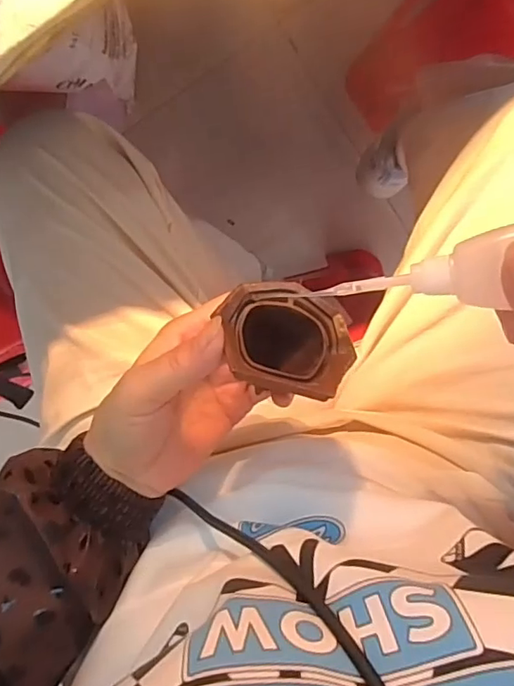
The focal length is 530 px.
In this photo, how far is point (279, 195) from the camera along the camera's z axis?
93.1 cm

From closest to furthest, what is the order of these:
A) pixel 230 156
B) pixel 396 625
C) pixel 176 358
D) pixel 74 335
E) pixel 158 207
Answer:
pixel 396 625
pixel 176 358
pixel 74 335
pixel 158 207
pixel 230 156

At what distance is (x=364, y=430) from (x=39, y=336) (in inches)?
9.65

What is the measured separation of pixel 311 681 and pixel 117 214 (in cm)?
32.3

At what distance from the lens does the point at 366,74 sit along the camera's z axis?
0.869m

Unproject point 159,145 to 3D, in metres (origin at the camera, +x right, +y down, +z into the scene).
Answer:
(-0.168, -0.340, 0.879)

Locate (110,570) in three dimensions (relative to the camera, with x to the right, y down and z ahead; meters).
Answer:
(-0.079, 0.120, 0.286)

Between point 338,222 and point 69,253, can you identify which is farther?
point 338,222

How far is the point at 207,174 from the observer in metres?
0.911

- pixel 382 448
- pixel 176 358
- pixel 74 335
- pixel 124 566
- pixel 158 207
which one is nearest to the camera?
pixel 176 358

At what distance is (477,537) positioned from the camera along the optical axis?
0.802 ft

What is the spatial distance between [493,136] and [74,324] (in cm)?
33.8

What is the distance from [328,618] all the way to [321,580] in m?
0.017

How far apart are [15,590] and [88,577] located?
38 millimetres

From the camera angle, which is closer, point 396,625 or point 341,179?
point 396,625

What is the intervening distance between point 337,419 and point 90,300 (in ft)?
0.644

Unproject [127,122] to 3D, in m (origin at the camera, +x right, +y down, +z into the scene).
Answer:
(-0.224, -0.380, 0.877)

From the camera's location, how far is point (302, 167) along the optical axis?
92.0 centimetres

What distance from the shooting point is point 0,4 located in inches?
8.58

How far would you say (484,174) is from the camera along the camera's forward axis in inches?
15.80

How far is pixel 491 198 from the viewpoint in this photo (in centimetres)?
40.1

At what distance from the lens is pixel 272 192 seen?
3.050 ft

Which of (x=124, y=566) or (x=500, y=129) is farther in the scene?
(x=500, y=129)
